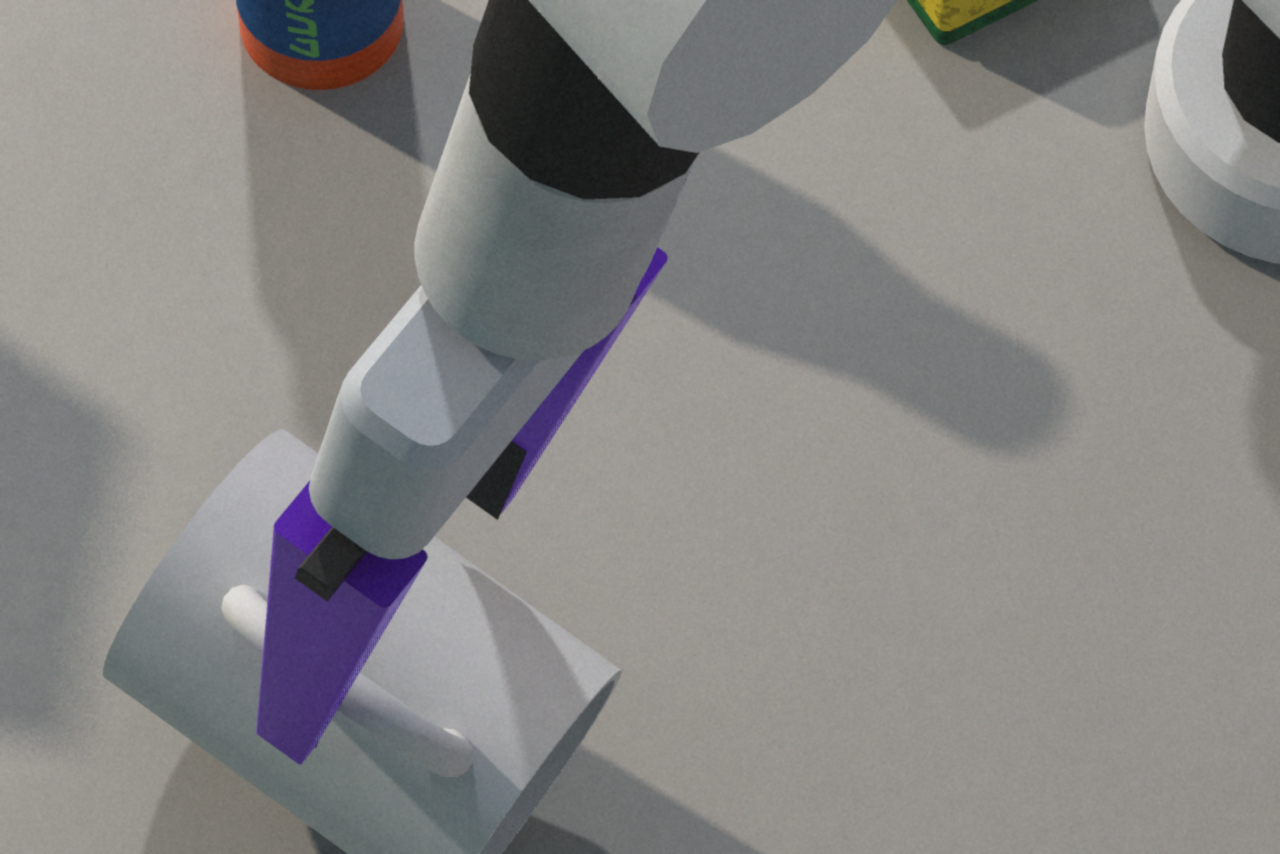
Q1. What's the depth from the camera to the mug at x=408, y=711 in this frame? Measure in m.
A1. 1.09

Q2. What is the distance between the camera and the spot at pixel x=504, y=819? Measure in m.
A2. 1.19

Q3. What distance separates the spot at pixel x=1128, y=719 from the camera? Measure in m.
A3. 1.21

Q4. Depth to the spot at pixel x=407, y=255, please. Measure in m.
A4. 1.27

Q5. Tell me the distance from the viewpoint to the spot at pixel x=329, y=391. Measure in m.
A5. 1.25

